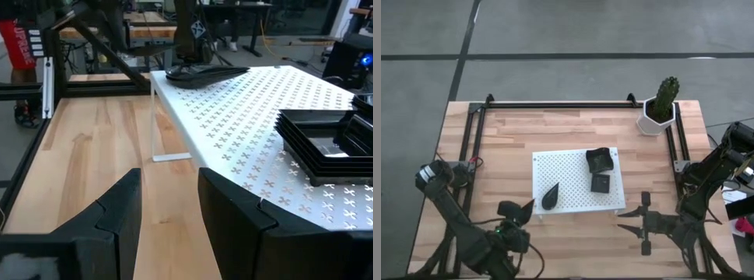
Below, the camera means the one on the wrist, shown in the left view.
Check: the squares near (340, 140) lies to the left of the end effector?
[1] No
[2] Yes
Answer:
1
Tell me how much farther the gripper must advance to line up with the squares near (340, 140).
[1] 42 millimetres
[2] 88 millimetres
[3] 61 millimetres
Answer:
2
